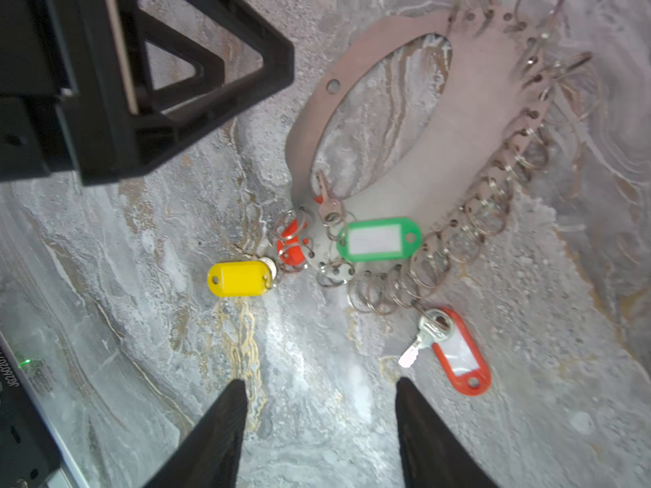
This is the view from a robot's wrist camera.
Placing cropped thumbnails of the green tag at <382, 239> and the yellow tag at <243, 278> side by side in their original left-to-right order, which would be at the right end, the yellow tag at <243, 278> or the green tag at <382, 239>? the green tag
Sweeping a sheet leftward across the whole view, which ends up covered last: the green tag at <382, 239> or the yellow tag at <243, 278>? the yellow tag
